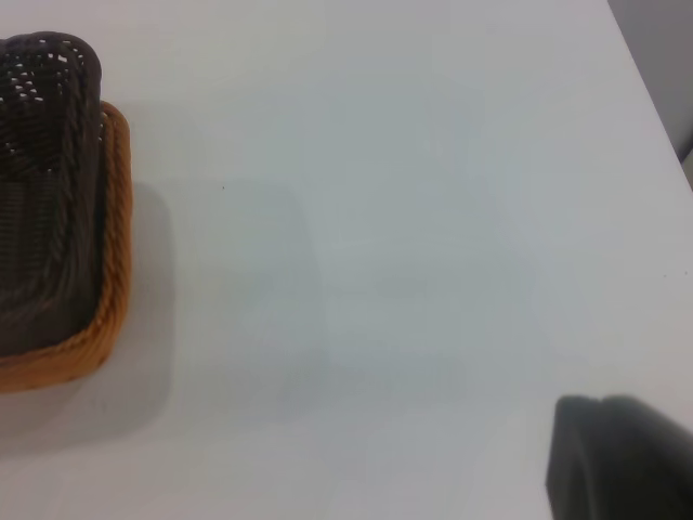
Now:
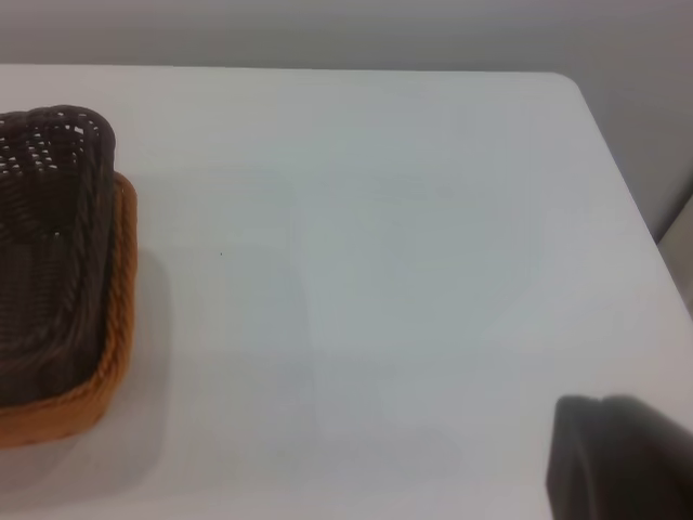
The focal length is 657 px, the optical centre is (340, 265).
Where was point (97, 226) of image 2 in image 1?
[85, 167]
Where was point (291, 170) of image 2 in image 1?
[294, 94]
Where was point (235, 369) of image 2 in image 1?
[240, 308]
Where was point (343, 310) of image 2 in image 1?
[350, 245]
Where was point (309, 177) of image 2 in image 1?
[312, 101]
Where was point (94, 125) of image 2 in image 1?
[79, 53]
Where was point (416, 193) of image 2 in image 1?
[426, 117]
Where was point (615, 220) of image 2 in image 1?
[638, 142]
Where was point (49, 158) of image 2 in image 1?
[34, 90]
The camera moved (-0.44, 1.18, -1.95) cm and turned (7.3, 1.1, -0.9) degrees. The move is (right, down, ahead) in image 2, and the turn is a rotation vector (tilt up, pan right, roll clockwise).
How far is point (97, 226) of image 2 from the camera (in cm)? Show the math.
Same point in image 1: (85, 167)
Lens distortion: small
Without the rotation = (85, 167) rotated by (-7.3, -1.1, 0.9) degrees = (74, 247)
Shift in x = 74 - 97 = -23 px
Pixels from centre = 74 - 340 = -266 px
Depth = (focal length * move right - pixels from centre * move ahead) / shift = (657 * (-0.44) - (-266) * (-1.95)) / (-23) = (-289.08 - 518.7) / (-23) = -807.78 / (-23) = 35.1 cm
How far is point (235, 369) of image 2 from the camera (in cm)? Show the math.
Same point in image 1: (240, 308)
Lens distortion: small
Without the rotation = (240, 308) rotated by (-7.3, -1.1, 0.9) degrees = (224, 392)
Shift in y = 392 - 369 = 23 px
Pixels from centre = 392 - 265 = 127 px
Depth = (focal length * move down - pixels from centre * move ahead) / shift = (657 * 1.18 - 127 * (-1.95)) / 23 = (775.26 - (-247.65)) / 23 = 1022.91 / 23 = 44.5 cm
